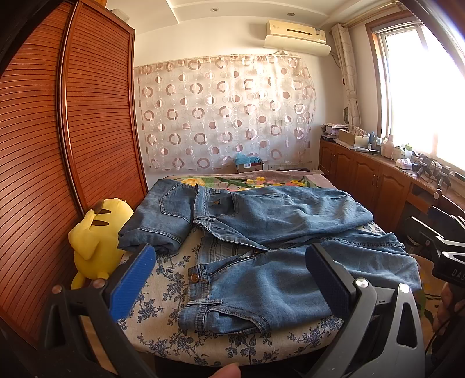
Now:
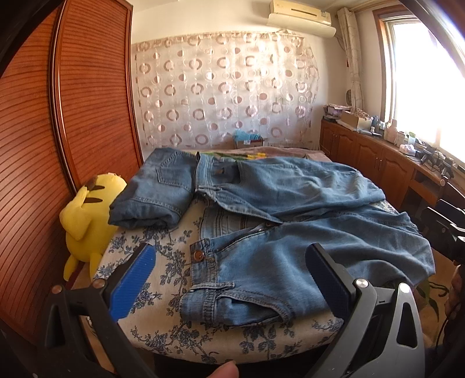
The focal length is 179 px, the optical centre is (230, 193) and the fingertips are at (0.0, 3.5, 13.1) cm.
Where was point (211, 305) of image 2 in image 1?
[202, 317]
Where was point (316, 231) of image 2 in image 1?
[298, 257]
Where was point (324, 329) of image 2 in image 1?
[299, 340]
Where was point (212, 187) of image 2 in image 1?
[208, 218]
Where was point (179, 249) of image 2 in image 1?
[179, 272]
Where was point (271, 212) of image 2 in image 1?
[259, 240]
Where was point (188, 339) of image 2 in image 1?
[184, 344]
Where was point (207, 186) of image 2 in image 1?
[203, 217]
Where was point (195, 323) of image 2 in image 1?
[190, 331]
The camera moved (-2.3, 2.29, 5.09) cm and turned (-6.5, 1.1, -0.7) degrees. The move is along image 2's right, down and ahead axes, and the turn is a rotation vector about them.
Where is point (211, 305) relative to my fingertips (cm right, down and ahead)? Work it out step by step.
In image 1: (202, 317)
Lens distortion: too large to triangulate
Estimated depth ~ 16.2 cm
Right of the camera ~ -2.1 cm
Down from the camera ~ 11.9 cm
Offset = (right, down, depth) - fingertips = (-2.1, 11.9, 16.2) - (0.0, 3.5, 13.1) = (-2.1, 8.4, 3.1) cm
If I closed now, would that point be between the fingertips? no
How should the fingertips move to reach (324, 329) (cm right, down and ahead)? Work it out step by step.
In image 1: (299, 340)
Lens distortion: too large to triangulate
Estimated depth ~ 14.6 cm
Right of the camera ~ 11.3 cm
Down from the camera ~ 16.4 cm
Offset = (right, down, depth) - fingertips = (11.3, 16.4, 14.6) - (0.0, 3.5, 13.1) = (11.3, 12.9, 1.5) cm
If I closed now, would that point be between the fingertips? no
